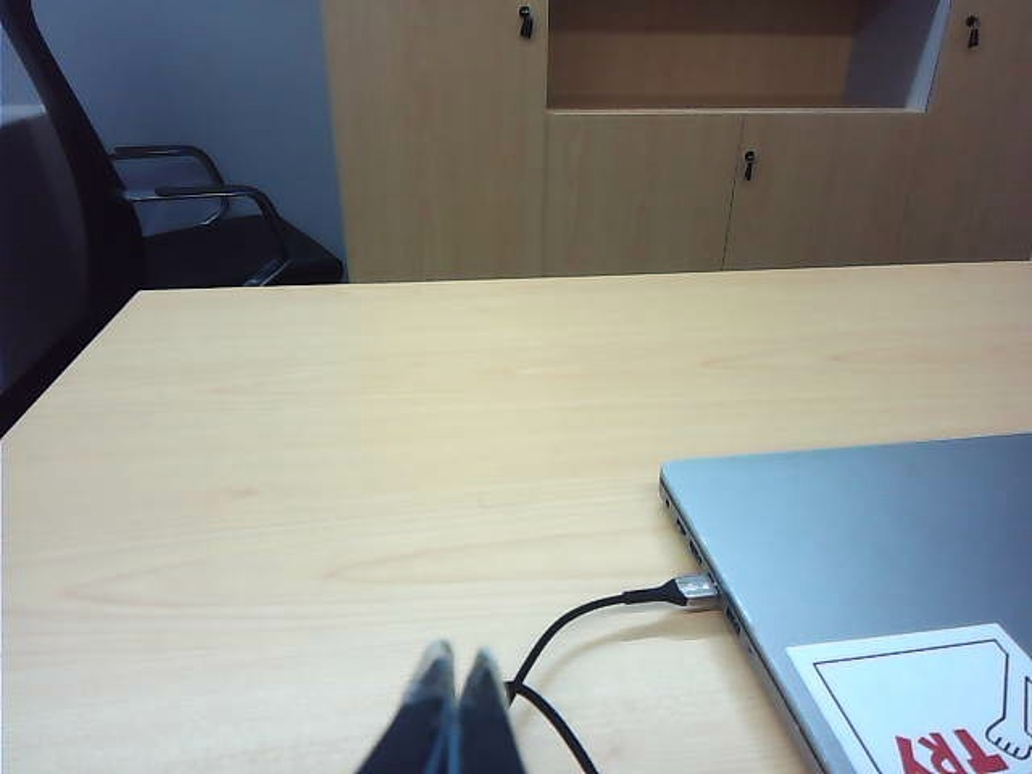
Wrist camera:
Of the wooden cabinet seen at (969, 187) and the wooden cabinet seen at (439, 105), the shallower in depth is the wooden cabinet seen at (439, 105).
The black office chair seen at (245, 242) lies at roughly 198.7cm from the camera.
